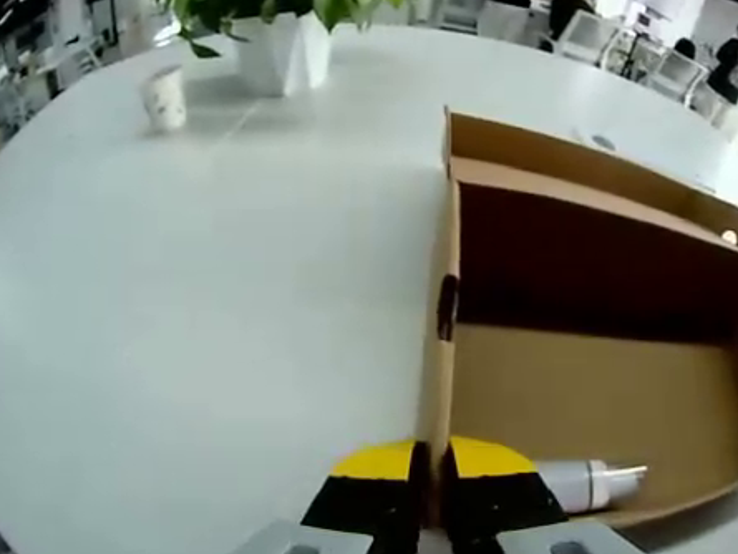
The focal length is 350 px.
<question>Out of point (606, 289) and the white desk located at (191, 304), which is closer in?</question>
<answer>point (606, 289)</answer>
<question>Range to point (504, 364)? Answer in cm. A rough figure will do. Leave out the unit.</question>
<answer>20</answer>
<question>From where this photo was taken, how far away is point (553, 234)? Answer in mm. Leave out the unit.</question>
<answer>170</answer>
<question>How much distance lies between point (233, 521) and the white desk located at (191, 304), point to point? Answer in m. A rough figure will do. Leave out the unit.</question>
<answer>0.15</answer>
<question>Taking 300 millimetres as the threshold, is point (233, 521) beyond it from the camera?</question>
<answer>No</answer>
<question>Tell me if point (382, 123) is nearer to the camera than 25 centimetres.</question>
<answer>No</answer>
